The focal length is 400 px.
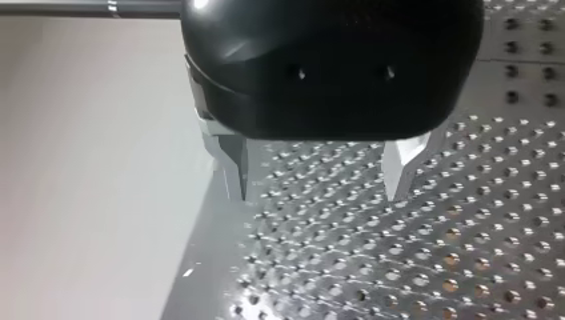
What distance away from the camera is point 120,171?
415mm

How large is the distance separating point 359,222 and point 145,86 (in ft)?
1.021

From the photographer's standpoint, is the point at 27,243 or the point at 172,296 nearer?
the point at 172,296

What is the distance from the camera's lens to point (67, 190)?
41.3 centimetres

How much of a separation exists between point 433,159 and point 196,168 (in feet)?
0.720

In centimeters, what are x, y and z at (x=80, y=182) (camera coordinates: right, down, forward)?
(-21.1, 1.0, 41.5)

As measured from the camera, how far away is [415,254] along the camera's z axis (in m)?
0.309

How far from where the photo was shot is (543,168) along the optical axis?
32.1 cm

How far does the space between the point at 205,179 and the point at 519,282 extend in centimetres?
27.0

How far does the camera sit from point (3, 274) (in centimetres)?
37.9

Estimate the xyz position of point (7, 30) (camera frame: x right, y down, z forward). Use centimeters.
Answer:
(-42.3, -21.6, 61.0)

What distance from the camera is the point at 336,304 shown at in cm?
30.2

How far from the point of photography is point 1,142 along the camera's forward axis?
479 mm

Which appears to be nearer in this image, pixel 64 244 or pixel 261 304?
pixel 261 304

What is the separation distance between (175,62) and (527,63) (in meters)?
0.381

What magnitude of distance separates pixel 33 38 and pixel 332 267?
55.3 centimetres

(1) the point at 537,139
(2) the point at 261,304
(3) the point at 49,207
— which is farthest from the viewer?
(3) the point at 49,207

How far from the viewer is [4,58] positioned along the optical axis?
0.575 m

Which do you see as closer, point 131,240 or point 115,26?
point 131,240

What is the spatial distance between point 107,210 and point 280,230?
0.574ft

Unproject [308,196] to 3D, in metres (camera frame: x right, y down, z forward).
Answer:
(0.019, 0.021, 0.349)

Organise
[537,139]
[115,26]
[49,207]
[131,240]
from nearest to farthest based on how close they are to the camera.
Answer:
1. [537,139]
2. [131,240]
3. [49,207]
4. [115,26]

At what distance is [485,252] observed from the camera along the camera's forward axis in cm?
29.9
